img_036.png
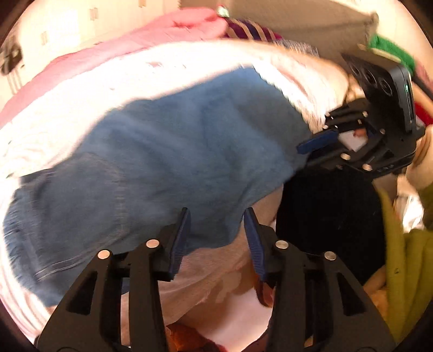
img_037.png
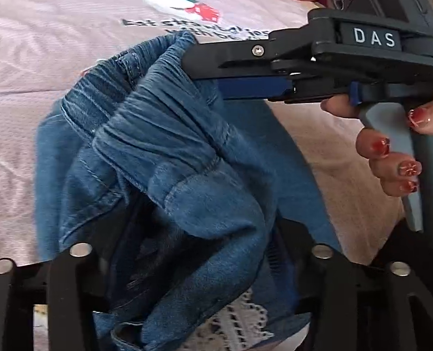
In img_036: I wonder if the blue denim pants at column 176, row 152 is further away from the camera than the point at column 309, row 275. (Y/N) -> Y
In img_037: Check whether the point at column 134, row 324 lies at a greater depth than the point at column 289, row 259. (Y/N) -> Y
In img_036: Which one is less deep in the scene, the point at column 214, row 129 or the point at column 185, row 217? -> the point at column 185, row 217
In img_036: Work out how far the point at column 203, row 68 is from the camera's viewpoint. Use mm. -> 412 mm
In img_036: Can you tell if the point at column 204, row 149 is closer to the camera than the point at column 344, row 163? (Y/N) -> N
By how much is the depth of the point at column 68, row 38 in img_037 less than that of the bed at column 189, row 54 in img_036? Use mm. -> 247 mm
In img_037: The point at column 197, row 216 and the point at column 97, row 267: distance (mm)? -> 42 mm
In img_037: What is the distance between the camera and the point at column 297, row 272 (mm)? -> 79 mm
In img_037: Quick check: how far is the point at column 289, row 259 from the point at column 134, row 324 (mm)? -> 75 mm
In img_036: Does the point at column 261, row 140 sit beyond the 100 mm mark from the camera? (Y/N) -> Y
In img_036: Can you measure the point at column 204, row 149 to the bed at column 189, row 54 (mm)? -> 536 mm
